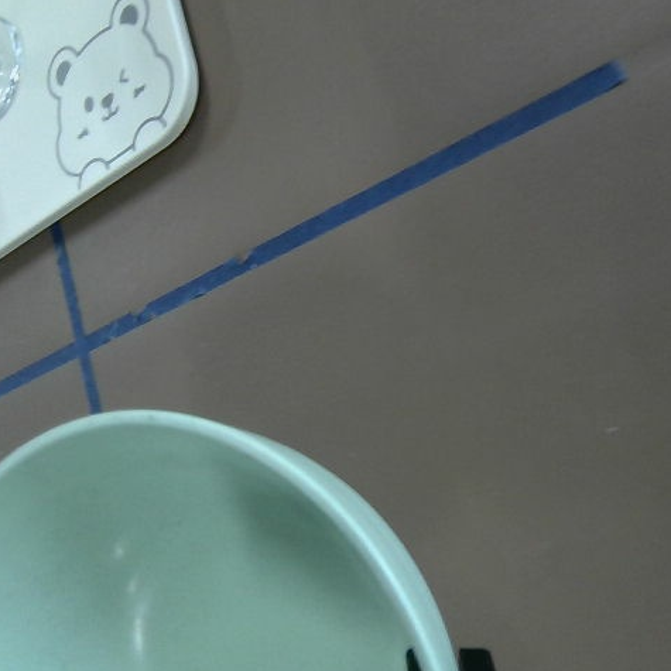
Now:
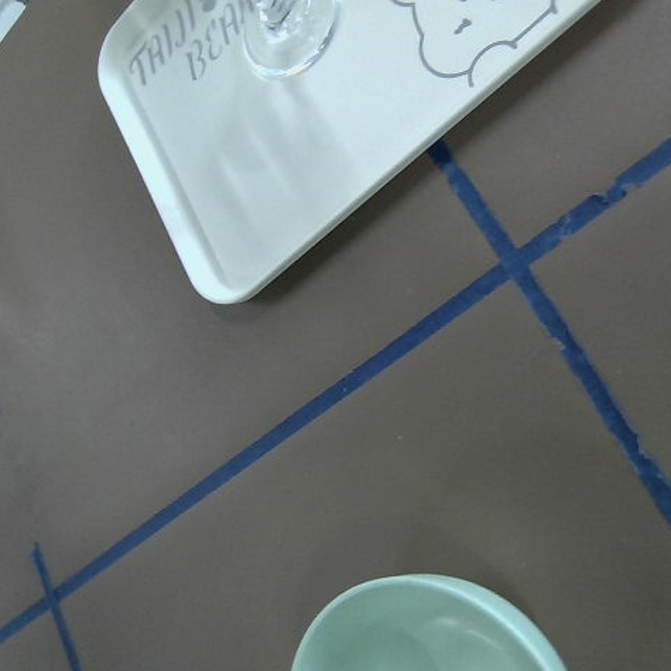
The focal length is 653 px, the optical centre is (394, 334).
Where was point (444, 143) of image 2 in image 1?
[60, 228]
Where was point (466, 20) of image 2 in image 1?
[86, 130]
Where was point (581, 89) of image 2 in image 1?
[140, 222]
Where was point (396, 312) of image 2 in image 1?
[13, 354]
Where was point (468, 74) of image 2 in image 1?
[79, 177]
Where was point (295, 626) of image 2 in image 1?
out of view
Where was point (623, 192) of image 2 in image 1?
[148, 318]
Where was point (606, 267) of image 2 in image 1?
[128, 373]
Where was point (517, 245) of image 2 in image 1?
[85, 332]
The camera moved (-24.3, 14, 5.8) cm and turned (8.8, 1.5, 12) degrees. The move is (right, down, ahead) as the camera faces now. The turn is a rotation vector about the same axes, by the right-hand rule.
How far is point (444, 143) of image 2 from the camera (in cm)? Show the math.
Same point in image 1: (60, 228)
Lens distortion: small
Without the rotation = (60, 228) rotated by (-8.8, -1.5, -12) degrees = (35, 402)
Shift in x = 35 − 444 = -409 px
Pixels from centre = 35 − 394 = -359 px
Depth = (focal length × move right − pixels from centre × move ahead) / shift = (653 × (-24.3) − (-359) × 5.8) / (-409) = (-15867.9 − (-2082.2)) / (-409) = -13785.7 / (-409) = 33.7 cm
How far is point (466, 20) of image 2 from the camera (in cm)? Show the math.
Same point in image 1: (86, 130)
Lens distortion: small
Without the rotation = (86, 130) rotated by (-8.8, -1.5, -12) degrees = (49, 301)
Shift in x = 49 − 466 = -417 px
Pixels from centre = 49 − 394 = -345 px
Depth = (focal length × move right − pixels from centre × move ahead) / shift = (653 × (-24.3) − (-345) × 5.8) / (-417) = (-15867.9 − (-2001)) / (-417) = -13866.9 / (-417) = 33.3 cm
